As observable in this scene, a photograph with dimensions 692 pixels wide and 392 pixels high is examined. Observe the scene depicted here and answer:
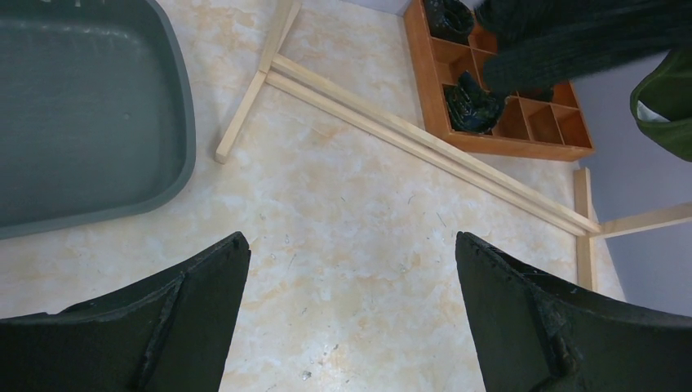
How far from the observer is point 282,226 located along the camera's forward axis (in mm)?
410

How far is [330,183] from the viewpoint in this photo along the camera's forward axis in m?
0.45

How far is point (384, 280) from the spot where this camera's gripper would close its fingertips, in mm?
308

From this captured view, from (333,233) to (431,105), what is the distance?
0.846 ft

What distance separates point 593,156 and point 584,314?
829 mm

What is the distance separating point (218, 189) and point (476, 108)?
1.233 ft

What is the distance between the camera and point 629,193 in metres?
0.68

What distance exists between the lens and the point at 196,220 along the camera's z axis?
1.227 ft

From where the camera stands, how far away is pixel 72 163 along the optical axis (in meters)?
0.34

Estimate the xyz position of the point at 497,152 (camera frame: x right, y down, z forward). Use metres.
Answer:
(0.245, -0.073, 0.591)

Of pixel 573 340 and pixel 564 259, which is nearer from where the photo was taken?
pixel 573 340

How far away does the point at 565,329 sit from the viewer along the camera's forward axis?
0.07m

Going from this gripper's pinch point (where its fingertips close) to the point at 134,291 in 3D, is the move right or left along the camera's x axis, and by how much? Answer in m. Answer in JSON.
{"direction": "left", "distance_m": 0.053}

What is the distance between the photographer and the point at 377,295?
0.43 m

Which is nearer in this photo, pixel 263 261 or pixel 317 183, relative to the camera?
pixel 263 261

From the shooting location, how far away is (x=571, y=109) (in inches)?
26.13

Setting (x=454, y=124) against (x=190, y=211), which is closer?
(x=190, y=211)

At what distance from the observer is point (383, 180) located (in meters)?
0.49

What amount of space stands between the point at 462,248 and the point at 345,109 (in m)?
0.38

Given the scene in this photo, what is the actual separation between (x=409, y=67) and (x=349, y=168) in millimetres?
232

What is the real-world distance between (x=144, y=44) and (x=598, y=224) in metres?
0.71

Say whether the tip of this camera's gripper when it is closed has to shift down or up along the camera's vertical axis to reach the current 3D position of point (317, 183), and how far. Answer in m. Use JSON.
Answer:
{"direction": "up", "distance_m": 0.035}

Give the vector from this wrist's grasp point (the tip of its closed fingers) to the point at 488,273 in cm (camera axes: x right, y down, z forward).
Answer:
(4.4, 0.6, -3.7)

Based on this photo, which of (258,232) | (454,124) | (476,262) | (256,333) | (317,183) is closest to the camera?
(476,262)

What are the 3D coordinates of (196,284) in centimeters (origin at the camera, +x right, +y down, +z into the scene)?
(-4.3, 2.5, 9.8)

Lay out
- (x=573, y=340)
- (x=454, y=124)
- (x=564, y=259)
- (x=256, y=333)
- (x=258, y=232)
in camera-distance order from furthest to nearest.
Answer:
(x=564, y=259) > (x=454, y=124) > (x=258, y=232) > (x=256, y=333) > (x=573, y=340)

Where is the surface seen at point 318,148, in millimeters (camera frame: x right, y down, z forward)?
(-43, -63, 464)
